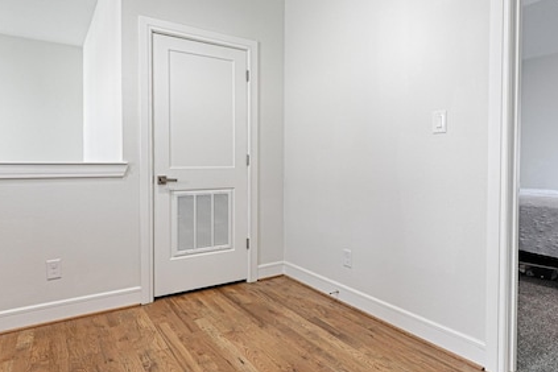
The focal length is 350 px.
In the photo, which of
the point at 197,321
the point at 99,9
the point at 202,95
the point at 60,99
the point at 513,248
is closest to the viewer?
the point at 513,248

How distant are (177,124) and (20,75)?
312 cm

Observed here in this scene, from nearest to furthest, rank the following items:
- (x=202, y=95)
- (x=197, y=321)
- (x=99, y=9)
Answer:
(x=197, y=321) < (x=202, y=95) < (x=99, y=9)

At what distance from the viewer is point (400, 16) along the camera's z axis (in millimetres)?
2128

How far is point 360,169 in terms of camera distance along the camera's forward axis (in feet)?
8.00

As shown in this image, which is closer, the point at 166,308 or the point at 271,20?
the point at 166,308

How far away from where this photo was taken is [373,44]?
229 centimetres

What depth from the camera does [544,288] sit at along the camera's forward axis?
2926 millimetres

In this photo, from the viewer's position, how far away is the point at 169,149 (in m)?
2.56

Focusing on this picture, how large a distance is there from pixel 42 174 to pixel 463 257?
248 cm

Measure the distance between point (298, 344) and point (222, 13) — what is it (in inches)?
96.0

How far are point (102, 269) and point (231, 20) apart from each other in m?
2.13

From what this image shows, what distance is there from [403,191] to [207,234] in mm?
1494

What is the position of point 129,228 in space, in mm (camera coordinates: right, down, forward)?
(-1063, 301, 2434)

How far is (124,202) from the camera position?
7.86ft

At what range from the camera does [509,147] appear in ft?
5.52

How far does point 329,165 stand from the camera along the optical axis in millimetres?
2681

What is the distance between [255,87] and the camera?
2899 mm

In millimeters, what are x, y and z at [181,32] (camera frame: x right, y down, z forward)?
(-739, -1159, 2521)

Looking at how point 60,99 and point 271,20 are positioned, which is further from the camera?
point 60,99

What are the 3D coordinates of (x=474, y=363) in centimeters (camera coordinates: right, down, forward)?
(95, 87, 185)

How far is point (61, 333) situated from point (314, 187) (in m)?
1.96

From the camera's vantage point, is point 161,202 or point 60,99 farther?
point 60,99
